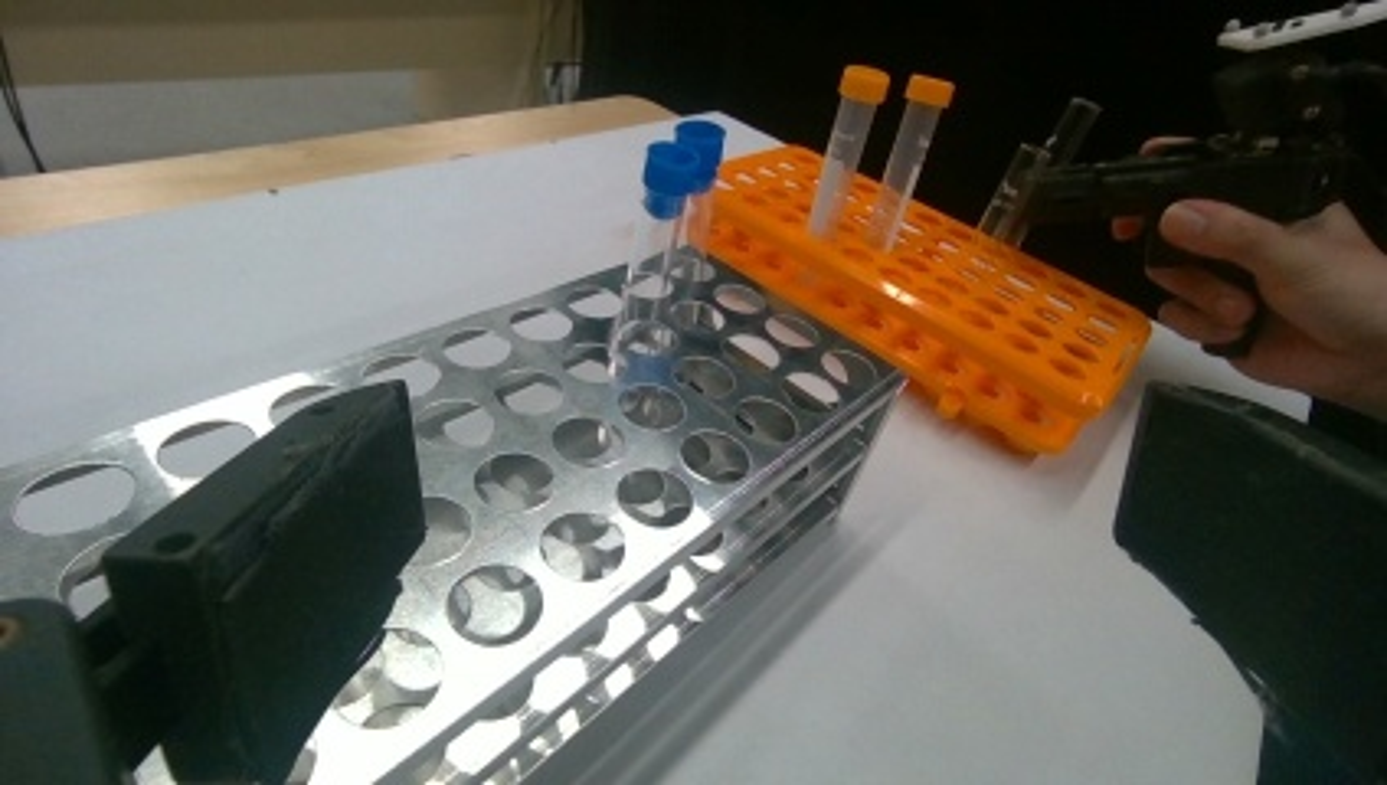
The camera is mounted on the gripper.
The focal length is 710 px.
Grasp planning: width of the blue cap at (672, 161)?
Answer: 0.6 inches
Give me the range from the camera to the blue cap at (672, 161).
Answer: 8.4 inches
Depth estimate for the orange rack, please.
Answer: 13.1 inches
